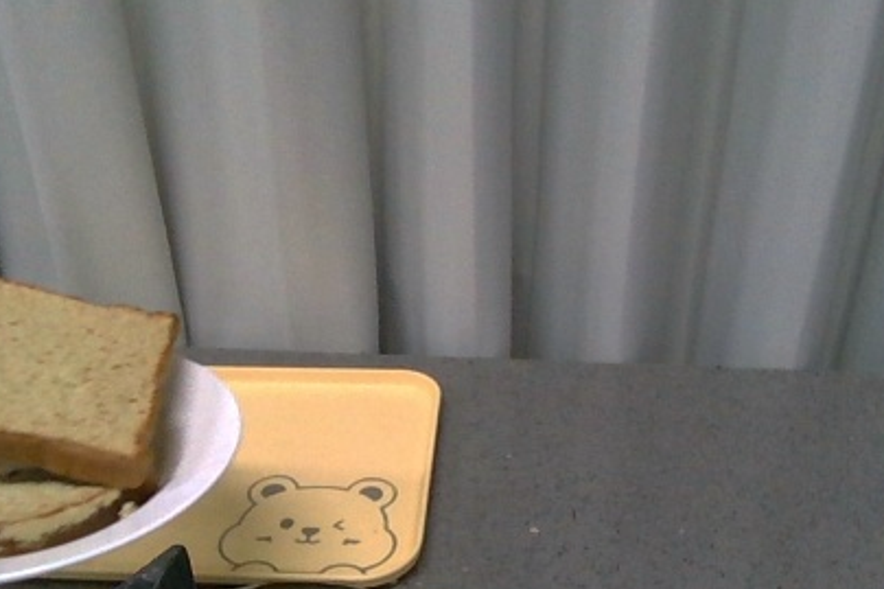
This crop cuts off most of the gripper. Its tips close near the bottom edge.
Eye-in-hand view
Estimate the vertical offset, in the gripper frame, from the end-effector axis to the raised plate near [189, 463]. 17.1 centimetres down
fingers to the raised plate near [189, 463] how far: 33.7 centimetres
